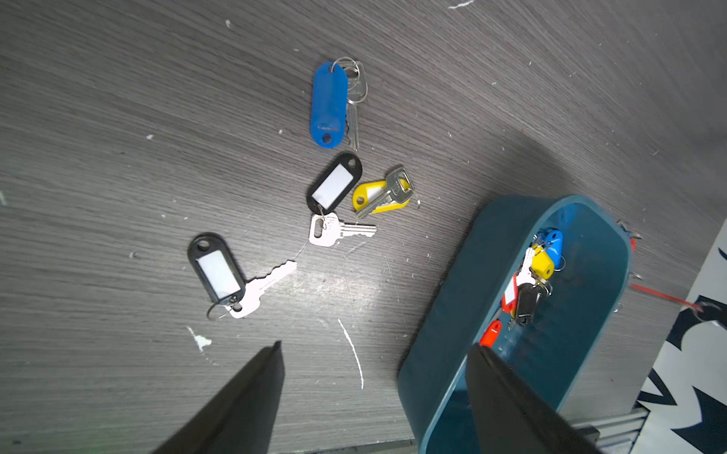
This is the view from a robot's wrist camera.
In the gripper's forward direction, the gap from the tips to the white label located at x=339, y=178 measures 4.4 inches.
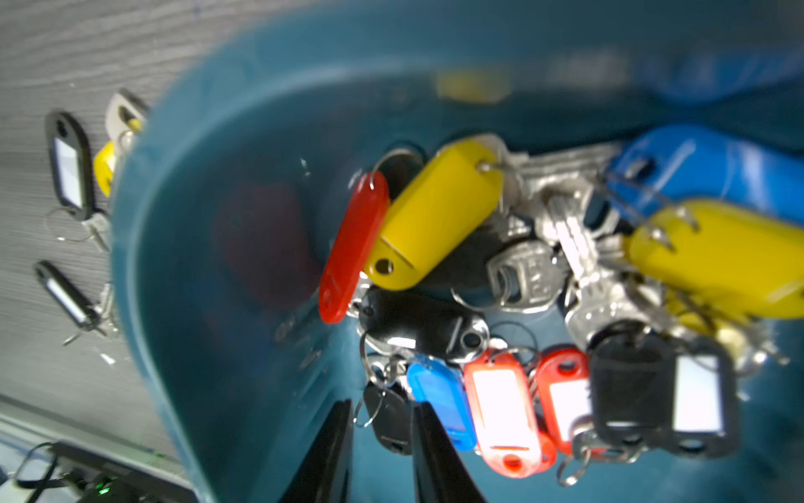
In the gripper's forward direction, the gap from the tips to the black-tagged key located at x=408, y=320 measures 0.7 inches.
